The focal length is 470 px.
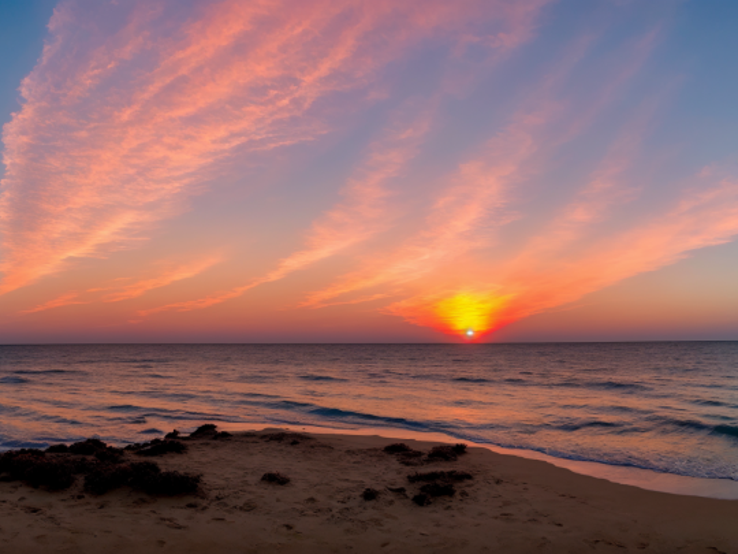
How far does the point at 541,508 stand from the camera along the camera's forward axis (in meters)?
12.3

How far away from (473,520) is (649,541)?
354 cm

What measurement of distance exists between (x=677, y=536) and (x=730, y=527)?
76.8 inches

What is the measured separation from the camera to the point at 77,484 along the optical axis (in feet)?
39.0

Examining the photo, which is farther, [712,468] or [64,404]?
[64,404]

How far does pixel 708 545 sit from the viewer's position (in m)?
10.4

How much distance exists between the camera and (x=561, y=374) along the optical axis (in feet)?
210

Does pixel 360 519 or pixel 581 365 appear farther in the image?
pixel 581 365

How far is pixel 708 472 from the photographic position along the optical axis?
17.1 m

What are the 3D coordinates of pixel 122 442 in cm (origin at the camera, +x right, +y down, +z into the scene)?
(-1126, 758, 2026)

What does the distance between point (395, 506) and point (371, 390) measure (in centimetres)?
3179

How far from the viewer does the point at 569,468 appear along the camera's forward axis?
1718cm

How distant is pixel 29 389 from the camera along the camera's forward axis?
40.3 meters

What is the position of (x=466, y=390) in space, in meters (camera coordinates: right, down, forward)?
(8.77, 10.53, 44.00)

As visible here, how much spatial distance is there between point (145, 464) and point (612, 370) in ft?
239

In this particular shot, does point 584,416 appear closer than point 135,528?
No

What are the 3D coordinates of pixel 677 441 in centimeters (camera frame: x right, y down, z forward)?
(1355, 734, 2219)

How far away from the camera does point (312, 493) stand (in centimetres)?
1257

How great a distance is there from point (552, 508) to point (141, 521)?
994cm

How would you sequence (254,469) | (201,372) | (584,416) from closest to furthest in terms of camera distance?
(254,469) → (584,416) → (201,372)

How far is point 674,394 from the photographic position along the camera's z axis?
129ft

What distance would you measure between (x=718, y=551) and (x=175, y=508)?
11.7 m

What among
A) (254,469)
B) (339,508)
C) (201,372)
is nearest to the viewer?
(339,508)
